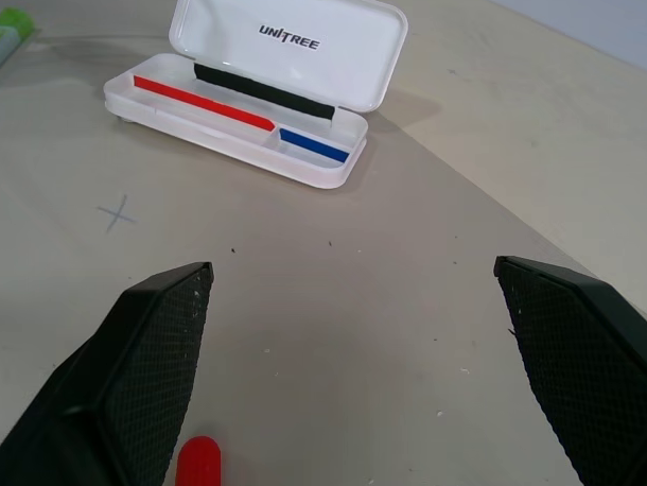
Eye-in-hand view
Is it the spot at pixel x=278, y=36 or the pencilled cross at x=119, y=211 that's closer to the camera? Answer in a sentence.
Between the spot at pixel x=278, y=36 and the pencilled cross at x=119, y=211, the one closer to the camera is the pencilled cross at x=119, y=211.

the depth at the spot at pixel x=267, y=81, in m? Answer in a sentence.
Relative to the camera, the spot at pixel x=267, y=81 sits at a depth of 0.323 m.

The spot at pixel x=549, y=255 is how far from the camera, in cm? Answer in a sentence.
Along the camera's viewing axis, the spot at pixel x=549, y=255 is 27.3 cm out.

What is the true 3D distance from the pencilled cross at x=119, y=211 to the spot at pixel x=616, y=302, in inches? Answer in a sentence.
A straight line from the pencilled cross at x=119, y=211 to the spot at pixel x=616, y=302 would be 10.0 in long.

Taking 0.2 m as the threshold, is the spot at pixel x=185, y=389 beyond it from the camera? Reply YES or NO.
NO

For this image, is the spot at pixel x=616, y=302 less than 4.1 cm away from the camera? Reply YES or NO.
NO

